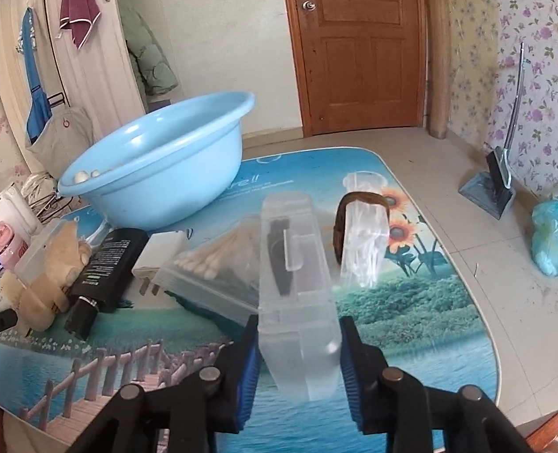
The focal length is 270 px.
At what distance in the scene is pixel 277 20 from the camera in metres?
1.22

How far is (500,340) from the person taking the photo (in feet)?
1.82

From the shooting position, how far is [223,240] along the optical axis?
17.5 cm

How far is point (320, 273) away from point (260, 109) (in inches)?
65.50

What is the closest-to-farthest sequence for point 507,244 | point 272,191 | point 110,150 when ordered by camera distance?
point 272,191
point 110,150
point 507,244

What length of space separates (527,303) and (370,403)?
1.00 meters

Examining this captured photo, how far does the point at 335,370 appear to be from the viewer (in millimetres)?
101

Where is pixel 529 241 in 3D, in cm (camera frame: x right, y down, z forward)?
(105.8, 3.3, 78.1)

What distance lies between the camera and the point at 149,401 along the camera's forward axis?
0.206 ft

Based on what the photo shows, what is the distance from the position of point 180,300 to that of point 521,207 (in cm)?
147.5

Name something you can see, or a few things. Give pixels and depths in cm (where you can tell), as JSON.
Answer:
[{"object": "basin", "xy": [163, 162], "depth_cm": 20.6}, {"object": "tube", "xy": [106, 272], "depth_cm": 20.0}, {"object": "clear case", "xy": [298, 298]}, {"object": "clear bag", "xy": [364, 241]}, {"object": "swab box", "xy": [221, 268], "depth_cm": 16.1}]

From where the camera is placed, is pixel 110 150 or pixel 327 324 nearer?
pixel 327 324

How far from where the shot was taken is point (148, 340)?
0.17 m

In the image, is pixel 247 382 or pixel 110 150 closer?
pixel 247 382

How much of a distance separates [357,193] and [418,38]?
6.036 ft

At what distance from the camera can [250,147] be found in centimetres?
171.7

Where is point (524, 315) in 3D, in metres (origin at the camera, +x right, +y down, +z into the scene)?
(0.801, 0.273, 0.576)

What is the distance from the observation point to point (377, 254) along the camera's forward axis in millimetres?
147
